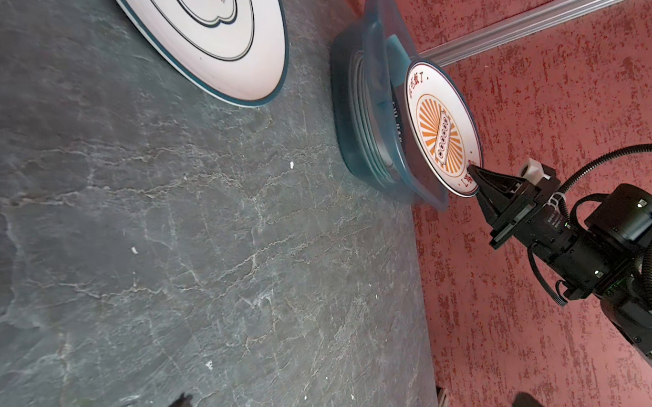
- Please tell me the depth of pixel (66,30) as seen from the camera.
Options: 124 mm | 87 mm | 175 mm | 62 mm
- 175 mm
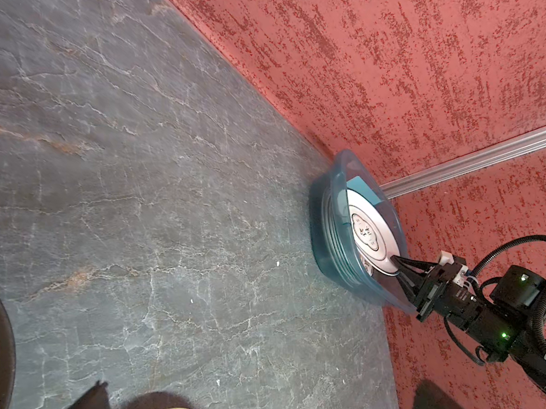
- Please tell me the depth of pixel (97,314) as seen from the camera.
Options: 467 mm | 962 mm | 227 mm
- 227 mm
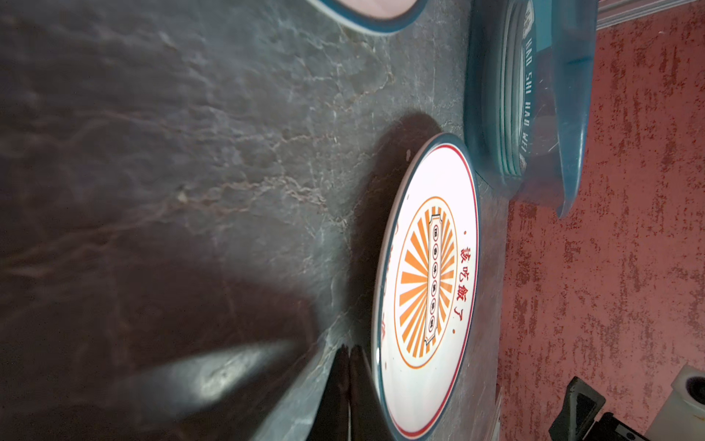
- Please tell me the depth of pixel (118,96) as seen from the camera.
Options: 51 mm | 25 mm
- 51 mm
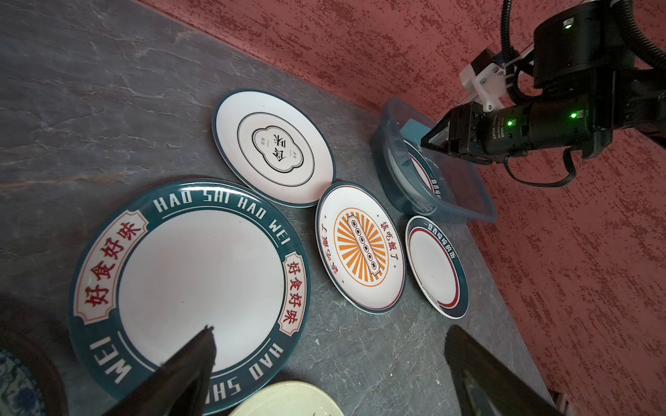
- Please tell me the depth of pixel (361,228) as seen from the camera.
Options: 1656 mm | 364 mm | 171 mm | 777 mm
- 364 mm
